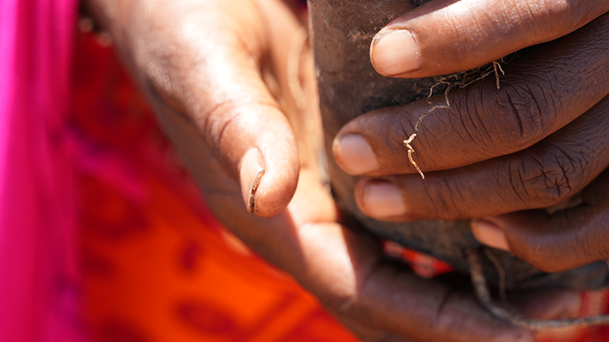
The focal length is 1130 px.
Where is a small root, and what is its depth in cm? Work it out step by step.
Pixel: (446, 97)
Edge pixels: (405, 148), (495, 60)
Apparent span = √((495 - 405)² + (148 - 60)²) = 126 px
Actual span ≈ 3.4 cm
Depth = focal length × actual span / apparent span = 1130 × 3.4 / 126 = 30.5 cm
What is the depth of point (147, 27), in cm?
35.6
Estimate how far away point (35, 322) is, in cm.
42.6
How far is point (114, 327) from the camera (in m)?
0.489
